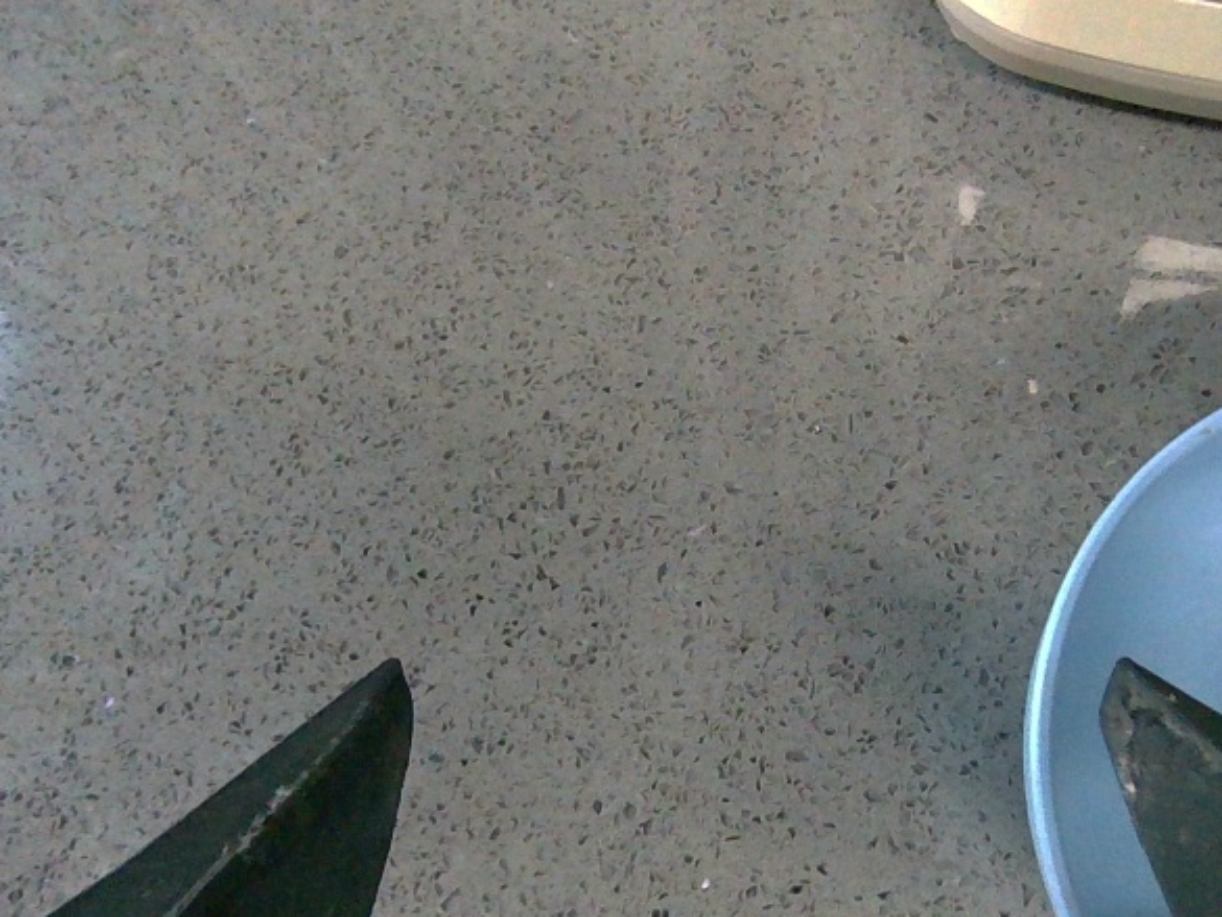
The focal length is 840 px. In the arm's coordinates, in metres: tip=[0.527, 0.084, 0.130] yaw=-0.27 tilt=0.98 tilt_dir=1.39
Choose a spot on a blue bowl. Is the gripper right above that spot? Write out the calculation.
Blue bowl: at (1200, 579)
Spot straight below the gripper: (752, 786)
Gap right in the picture ≈ 0.090 m
Gap up in the picture ≈ 0.035 m
Picture right, in the arm's axes = (cos(yaw), sin(yaw)) = (cos(-0.27), sin(-0.27)) = (0.964, -0.267)
Picture up, in the arm's axes = (-sin(yaw), cos(yaw)) = (0.267, 0.964)
Move = gap right × picture right + gap up × picture up = 0.090 × (0.964, -0.267) + 0.035 × (0.267, 0.964) = (0.096, 0.010) m
Target = tip + move = (0.527, 0.084) + (0.096, 0.010) = (0.623, 0.094) m
Distance to move = √(0.096² + 0.010²) = 0.097 m
Lined up (within 0.02 m)? 0.097 ≥ 0.02, so no
